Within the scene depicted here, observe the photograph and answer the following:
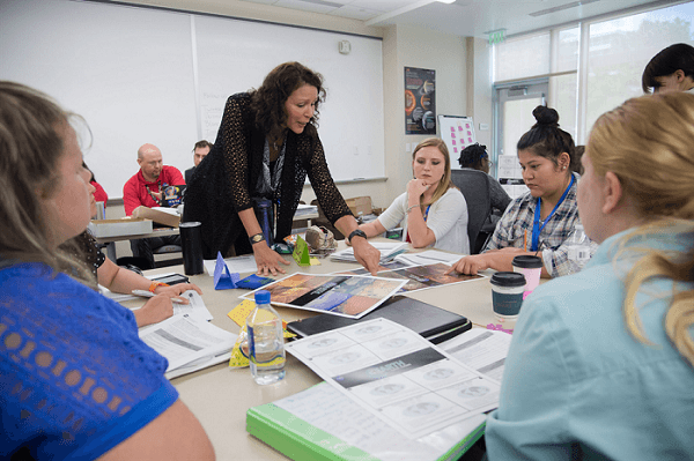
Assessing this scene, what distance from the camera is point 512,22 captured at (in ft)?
18.7

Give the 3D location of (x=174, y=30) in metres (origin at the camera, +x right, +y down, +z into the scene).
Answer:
(-1.64, -1.90, 4.25)

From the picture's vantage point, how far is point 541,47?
6.17 metres

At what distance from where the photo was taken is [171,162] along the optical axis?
436 centimetres

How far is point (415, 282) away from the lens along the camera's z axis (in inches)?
57.7

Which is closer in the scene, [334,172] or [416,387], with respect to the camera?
[416,387]

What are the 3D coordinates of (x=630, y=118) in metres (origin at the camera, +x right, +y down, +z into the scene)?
(0.38, -0.15, 0.60)

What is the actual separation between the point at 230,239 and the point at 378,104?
13.9ft

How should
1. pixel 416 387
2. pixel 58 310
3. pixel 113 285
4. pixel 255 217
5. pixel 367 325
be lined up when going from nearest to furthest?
pixel 58 310 < pixel 416 387 < pixel 367 325 < pixel 113 285 < pixel 255 217

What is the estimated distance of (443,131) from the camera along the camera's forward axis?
6113mm

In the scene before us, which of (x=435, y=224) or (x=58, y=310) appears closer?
(x=58, y=310)

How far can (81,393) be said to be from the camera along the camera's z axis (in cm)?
48

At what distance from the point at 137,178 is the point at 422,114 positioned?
143 inches

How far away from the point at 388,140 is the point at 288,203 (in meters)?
4.00

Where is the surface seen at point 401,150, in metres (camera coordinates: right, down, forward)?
(0.71, -1.03, 5.79)

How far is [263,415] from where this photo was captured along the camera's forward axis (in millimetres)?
681

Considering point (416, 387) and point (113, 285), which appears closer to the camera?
point (416, 387)

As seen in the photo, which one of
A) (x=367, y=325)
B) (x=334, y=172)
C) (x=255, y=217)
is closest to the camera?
(x=367, y=325)

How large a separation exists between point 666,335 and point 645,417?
0.32 feet

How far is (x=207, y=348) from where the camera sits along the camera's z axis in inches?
38.3

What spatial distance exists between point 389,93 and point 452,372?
17.4ft

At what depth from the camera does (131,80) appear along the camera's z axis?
4.08m

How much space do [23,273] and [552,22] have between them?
664 cm
